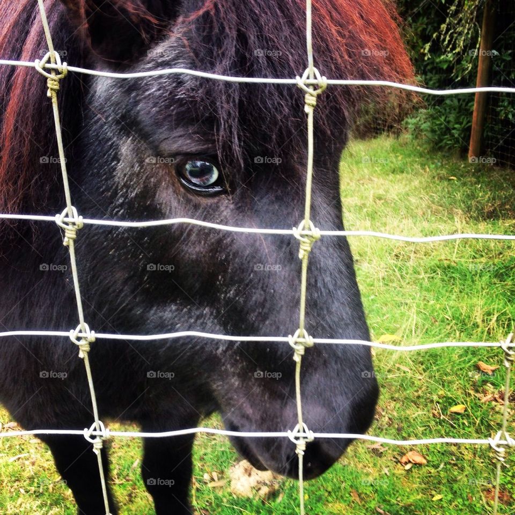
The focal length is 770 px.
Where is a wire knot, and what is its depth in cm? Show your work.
Position in the image: (52, 74)
Edge pixels: (48, 52), (56, 93)
Span in the image = sqrt((56 - 48)^2 + (93 - 52)^2) = 42 px
Physical span: about 3.5 cm
Distance from the camera = focal length * physical span / span in the image = 770 * 3.5 / 42 = 64.2 cm
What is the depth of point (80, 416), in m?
0.953
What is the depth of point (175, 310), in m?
0.809
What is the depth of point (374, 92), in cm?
86.9
